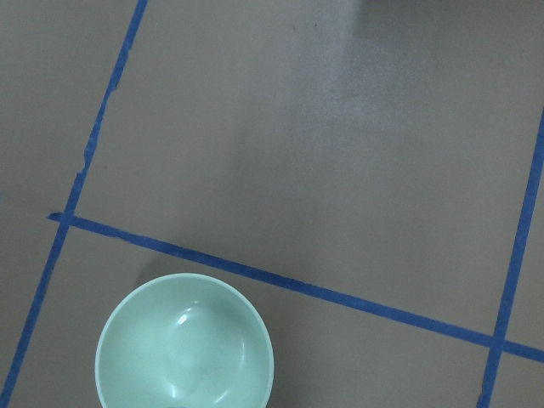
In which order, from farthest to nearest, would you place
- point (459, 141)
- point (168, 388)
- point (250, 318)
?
point (459, 141)
point (168, 388)
point (250, 318)

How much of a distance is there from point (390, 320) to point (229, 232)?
0.160m

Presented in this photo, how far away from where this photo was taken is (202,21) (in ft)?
1.261

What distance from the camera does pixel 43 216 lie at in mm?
369

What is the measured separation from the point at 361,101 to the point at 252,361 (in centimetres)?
24.9

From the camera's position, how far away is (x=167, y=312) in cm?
33.4

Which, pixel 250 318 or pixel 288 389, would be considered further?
pixel 288 389

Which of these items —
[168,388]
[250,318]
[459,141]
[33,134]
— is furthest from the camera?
[33,134]

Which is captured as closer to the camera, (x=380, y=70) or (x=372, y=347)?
(x=372, y=347)

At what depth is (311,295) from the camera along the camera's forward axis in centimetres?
34.6

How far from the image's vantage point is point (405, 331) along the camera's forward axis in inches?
13.29

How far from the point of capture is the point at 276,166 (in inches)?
14.26

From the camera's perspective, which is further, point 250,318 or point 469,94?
point 469,94

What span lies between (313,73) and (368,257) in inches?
7.03

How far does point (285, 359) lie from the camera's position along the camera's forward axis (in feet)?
1.118

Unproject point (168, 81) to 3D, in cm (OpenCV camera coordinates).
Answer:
(-10.0, -11.7, 37.8)

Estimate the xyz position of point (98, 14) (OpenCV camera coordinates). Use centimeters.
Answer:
(-17.5, -18.9, 39.2)

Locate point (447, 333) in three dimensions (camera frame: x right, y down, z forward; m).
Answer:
(0.149, 0.112, 0.335)

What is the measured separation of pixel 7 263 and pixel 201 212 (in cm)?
18.8

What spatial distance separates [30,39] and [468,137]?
43.5 cm

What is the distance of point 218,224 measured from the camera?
14.11 inches

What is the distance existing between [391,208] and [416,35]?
0.547 feet

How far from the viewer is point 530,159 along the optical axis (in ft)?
1.147
